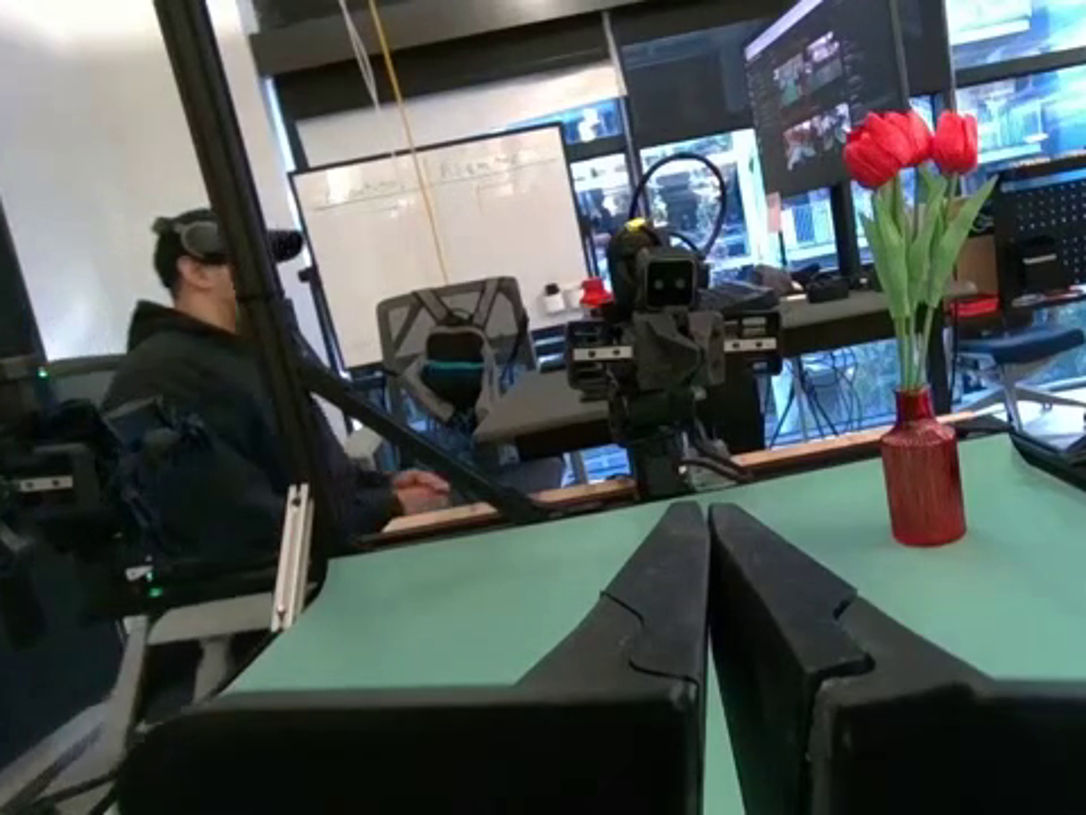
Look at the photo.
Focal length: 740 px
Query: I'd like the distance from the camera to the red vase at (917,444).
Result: Roughly 23.0 inches.
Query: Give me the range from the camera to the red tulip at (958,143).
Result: Roughly 22.0 inches.
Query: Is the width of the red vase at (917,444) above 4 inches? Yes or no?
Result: No.
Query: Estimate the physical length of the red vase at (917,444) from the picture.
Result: Roughly 4.9 inches.
